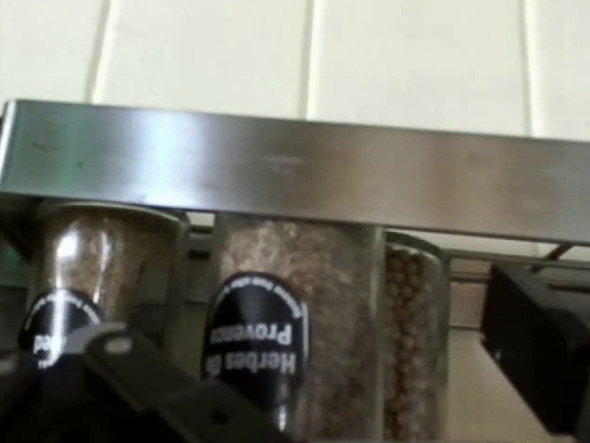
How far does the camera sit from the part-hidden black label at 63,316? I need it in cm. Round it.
The camera sees the part-hidden black label at 63,316 at a depth of 17 centimetres.
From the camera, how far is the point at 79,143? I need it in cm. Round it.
The estimated depth of the point at 79,143 from the camera is 16 centimetres.
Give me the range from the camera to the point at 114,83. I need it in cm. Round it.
Measured from the camera, the point at 114,83 is 26 centimetres away.
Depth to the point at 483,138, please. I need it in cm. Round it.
The camera is separated from the point at 483,138 by 17 centimetres.
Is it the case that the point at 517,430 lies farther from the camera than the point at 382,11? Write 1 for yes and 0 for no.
0
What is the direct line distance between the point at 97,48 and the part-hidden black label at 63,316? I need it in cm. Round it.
Measured point to point, the point at 97,48 and the part-hidden black label at 63,316 are 13 centimetres apart.
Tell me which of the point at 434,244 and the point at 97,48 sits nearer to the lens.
Looking at the point at 434,244 and the point at 97,48, what sits nearer the lens is the point at 434,244.
